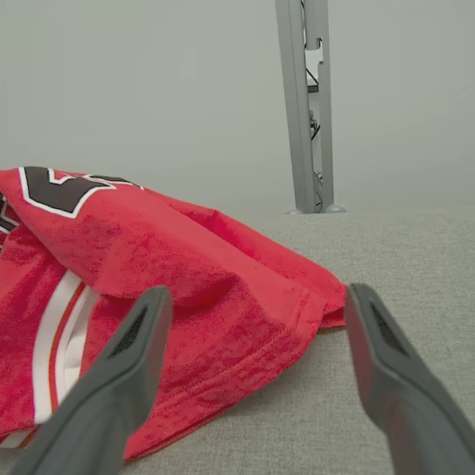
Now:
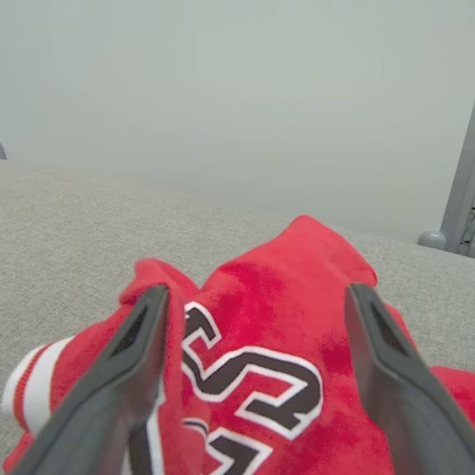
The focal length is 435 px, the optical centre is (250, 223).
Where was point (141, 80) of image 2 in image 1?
[5, 143]
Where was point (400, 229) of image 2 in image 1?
[268, 215]
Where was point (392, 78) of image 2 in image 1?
[221, 92]
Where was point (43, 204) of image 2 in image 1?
out of view
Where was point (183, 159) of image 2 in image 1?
hidden
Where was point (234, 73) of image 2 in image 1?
[89, 116]
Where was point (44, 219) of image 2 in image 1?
out of view
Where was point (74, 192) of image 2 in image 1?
out of view
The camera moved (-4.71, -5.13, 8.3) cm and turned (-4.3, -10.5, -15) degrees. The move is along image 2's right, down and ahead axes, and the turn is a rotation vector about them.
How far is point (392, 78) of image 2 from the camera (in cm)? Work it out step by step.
Same point in image 1: (221, 92)
Lens distortion: small
Corrected for the turn = (221, 92) rotated by (4.3, 10.5, 15) degrees = (341, 61)
Shift in x = 341 - 392 = -51 px
Pixels from centre = 341 - 250 = 91 px
Depth = (focal length × move right - pixels from centre × move ahead) / shift = (435 × (-4.71) - 91 × 8.3) / (-51) = (-2048.85 - 755.3) / (-51) = -2804.15 / (-51) = 55.0 cm
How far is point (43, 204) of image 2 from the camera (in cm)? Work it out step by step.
Same point in image 1: out of view, so can't triangulate
Depth by eye ≈ 41.2 cm
